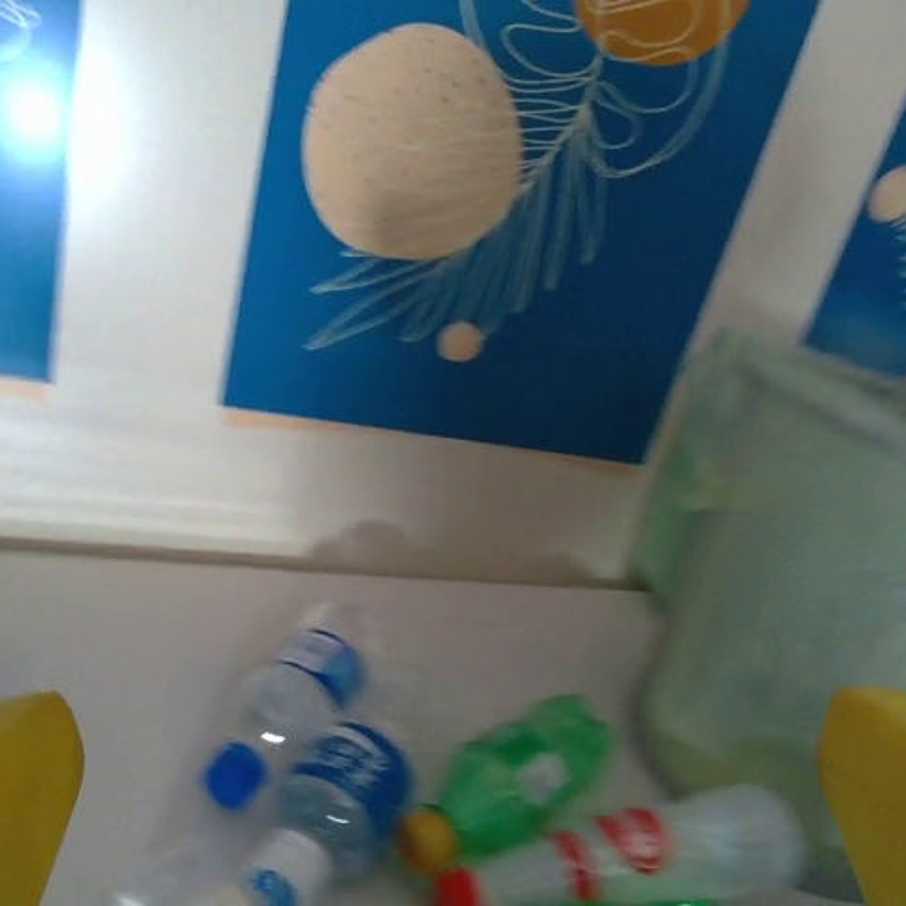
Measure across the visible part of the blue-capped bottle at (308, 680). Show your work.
Actual span ≈ 13.9 cm
Opposite edges: (207, 791), (363, 621)
Span in pixels = √((363 − 207)² + (791 − 621)²) = 231 px
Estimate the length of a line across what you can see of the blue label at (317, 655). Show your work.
Actual span ≈ 5.2 cm
Opposite edges: (294, 636), (360, 689)
Span in pixels = √((360 − 294)² + (689 − 636)²) = 85 px
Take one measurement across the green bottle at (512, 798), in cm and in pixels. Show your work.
Actual span ≈ 5.8 cm
Opposite edges: (461, 747), (542, 828)
Span in pixels = √((542 − 461)² + (828 − 747)²) = 115 px
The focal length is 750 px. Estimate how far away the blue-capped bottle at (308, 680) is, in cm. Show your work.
Depth = focal length × actual span / span in pixels = 750 × 13.9 / 231 = 45.1 cm
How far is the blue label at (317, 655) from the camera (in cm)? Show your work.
Depth = focal length × actual span / span in pixels = 750 × 5.2 / 85 = 45.9 cm
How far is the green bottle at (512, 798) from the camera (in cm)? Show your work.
Depth = focal length × actual span / span in pixels = 750 × 5.8 / 115 = 37.8 cm
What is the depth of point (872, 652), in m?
0.394
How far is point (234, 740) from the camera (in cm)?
39.1
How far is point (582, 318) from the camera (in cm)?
66.0
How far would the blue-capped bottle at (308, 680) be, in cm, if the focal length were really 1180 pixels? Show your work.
Depth = focal length × actual span / span in pixels = 1180 × 13.9 / 231 = 71.0 cm
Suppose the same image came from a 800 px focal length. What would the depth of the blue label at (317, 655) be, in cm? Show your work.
Depth = focal length × actual span / span in pixels = 800 × 5.2 / 85 = 48.9 cm
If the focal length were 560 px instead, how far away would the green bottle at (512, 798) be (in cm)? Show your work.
Depth = focal length × actual span / span in pixels = 560 × 5.8 / 115 = 28.2 cm
